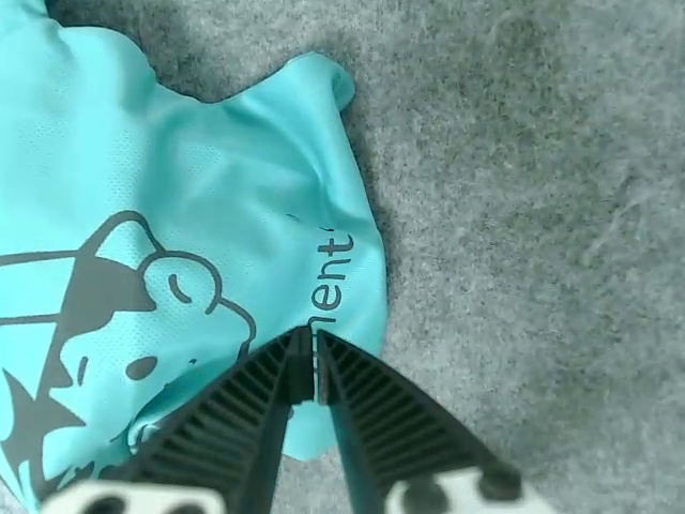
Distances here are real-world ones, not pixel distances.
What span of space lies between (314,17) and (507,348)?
0.594ft

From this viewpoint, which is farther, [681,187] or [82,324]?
[681,187]

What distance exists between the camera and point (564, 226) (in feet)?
0.749

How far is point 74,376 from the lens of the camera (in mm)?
154

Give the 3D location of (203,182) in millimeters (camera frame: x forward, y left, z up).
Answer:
(177, 50, 28)

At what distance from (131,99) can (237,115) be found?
44 millimetres

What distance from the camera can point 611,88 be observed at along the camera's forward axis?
21.5 cm

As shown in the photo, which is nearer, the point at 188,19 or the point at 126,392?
the point at 126,392

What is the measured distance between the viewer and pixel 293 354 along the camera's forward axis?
11.9cm

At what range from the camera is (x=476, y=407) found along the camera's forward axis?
250mm

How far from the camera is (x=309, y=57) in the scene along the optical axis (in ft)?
0.625

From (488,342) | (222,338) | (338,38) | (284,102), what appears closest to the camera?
(222,338)

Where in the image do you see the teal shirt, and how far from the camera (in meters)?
(194, 214), 0.170 meters

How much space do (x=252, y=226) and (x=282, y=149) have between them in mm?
39

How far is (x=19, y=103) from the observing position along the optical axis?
0.163 m

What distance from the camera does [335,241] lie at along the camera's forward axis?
195mm

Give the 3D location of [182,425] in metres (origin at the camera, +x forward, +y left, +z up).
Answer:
(0.092, 0.030, -0.032)

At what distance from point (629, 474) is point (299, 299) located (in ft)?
0.672
